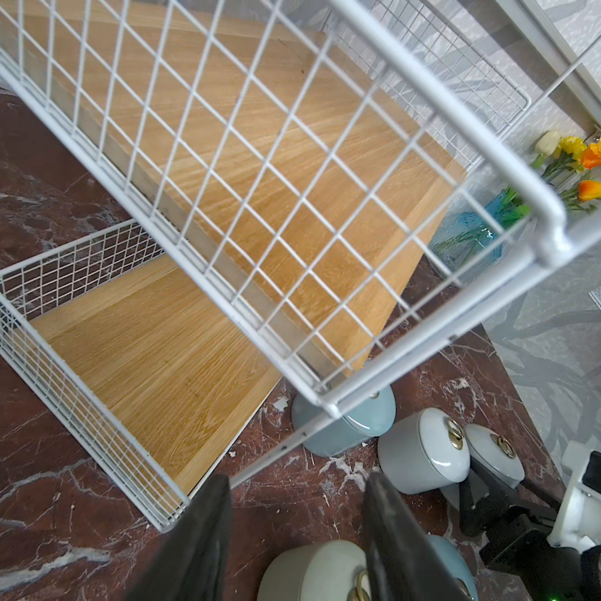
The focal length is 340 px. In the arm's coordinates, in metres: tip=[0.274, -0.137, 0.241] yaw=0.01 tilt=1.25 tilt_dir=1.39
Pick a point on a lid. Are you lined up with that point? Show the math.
Lid: at (441, 432)
Spot straight below the gripper: (134, 568)
Offset right in the picture ≈ 0.266 m
Offset up in the picture ≈ 0.116 m
Picture right, in the arm's axes = (cos(yaw), sin(yaw)) = (cos(0.01), sin(0.01)) = (1.000, 0.010)
Picture up, in the arm's axes = (-sin(yaw), cos(yaw)) = (-0.010, 1.000)
Move = offset right × picture right + offset up × picture up = 0.266 × (1.000, 0.010) + 0.116 × (-0.010, 1.000) = (0.265, 0.119) m
New position = tip + move = (0.274, -0.137) + (0.265, 0.119) = (0.539, -0.018) m
Distance to move = √(0.265² + 0.119²) = 0.290 m
Lined up (within 0.02 m)? 0.290 ≥ 0.02, so no
